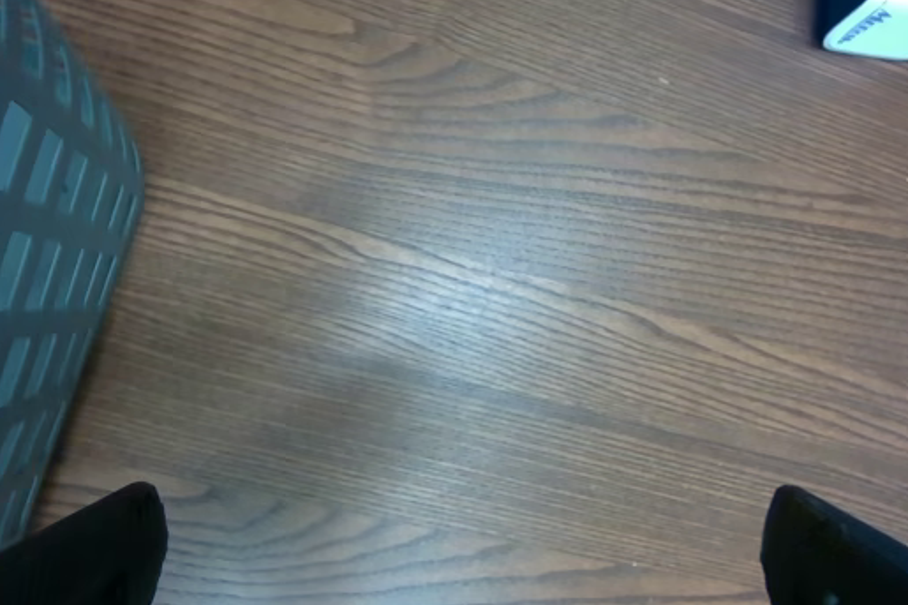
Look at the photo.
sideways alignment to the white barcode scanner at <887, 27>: 27.9 centimeters right
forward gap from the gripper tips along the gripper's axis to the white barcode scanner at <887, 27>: 34.2 centimeters
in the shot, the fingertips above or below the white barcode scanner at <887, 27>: below
